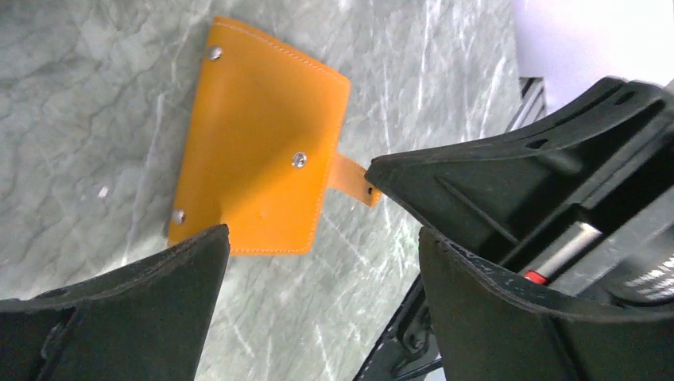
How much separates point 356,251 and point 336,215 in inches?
1.57

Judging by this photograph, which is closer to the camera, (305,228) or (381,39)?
(305,228)

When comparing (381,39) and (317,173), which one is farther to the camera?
(381,39)

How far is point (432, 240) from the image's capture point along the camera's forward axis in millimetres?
126

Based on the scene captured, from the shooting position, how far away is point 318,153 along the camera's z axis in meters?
0.190

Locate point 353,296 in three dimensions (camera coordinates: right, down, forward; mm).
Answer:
(14, 82, 271)

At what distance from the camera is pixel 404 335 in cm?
32.6

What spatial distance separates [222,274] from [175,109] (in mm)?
75

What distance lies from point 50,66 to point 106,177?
1.70 inches

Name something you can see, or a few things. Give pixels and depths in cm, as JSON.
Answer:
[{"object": "card holder", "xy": [262, 155], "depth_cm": 17.0}]

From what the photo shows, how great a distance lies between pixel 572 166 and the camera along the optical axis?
0.140 metres

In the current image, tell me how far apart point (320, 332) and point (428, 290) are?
0.145 m

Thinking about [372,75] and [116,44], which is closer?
[116,44]

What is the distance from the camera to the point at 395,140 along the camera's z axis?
0.871 feet

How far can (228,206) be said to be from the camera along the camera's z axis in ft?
0.543

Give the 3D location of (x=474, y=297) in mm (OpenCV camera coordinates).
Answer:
(36, 27, 88)

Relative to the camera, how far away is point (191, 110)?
0.155 meters

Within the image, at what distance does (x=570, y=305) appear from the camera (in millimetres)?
66
